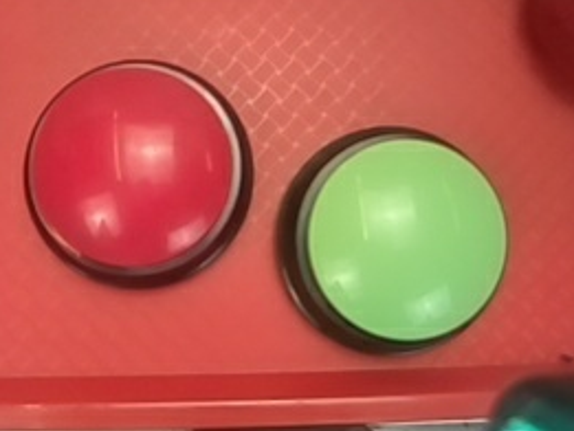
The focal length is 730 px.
A scan reads the image's pixels row by row starting from the top. Which does it reach first, the green button at 399,240 or the red button at 135,166?
Answer: the red button
In a horizontally flipped copy of this image, which side of the red button at 135,166 would the green button at 399,240 be on, right or left?
Answer: left
Suppose the robot spins its wrist half a turn around the camera's viewing axis. Would the green button at 399,240 then appear right or left of the red button at 135,166?
Answer: left
